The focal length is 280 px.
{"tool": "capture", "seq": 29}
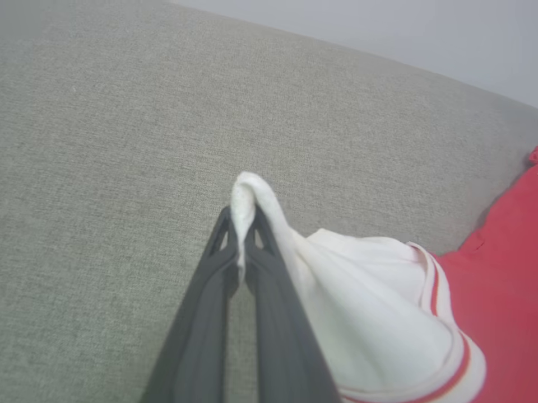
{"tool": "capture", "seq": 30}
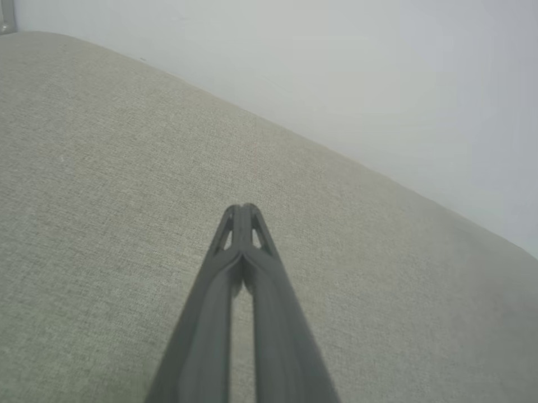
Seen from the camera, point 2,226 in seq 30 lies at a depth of 16 centimeters.
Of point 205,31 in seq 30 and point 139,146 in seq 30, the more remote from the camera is point 205,31 in seq 30.
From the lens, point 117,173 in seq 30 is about 23 centimeters away.
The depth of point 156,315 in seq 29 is 15 centimeters.
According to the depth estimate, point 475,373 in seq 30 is 26 centimeters from the camera.
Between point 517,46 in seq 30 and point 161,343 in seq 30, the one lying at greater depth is point 517,46 in seq 30.
